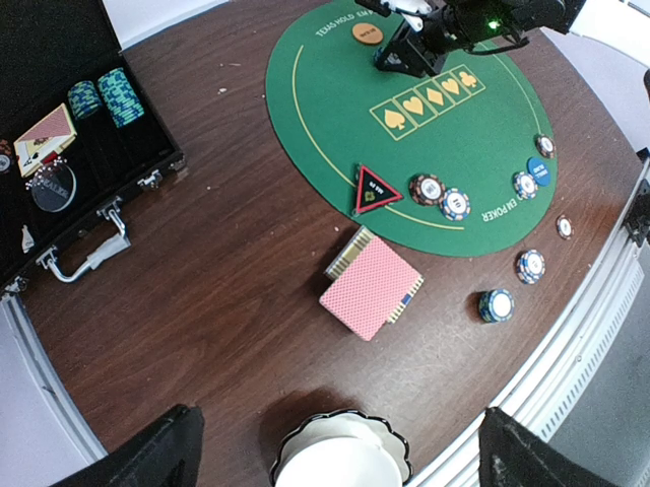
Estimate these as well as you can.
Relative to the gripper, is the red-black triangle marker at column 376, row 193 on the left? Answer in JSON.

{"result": false}

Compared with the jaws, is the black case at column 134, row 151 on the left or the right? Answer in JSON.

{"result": "left"}

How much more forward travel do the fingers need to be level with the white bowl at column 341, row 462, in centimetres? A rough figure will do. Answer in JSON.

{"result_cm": 10}

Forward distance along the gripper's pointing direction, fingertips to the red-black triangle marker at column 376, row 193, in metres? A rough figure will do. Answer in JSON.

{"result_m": 0.32}

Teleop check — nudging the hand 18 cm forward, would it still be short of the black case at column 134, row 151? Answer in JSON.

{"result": true}

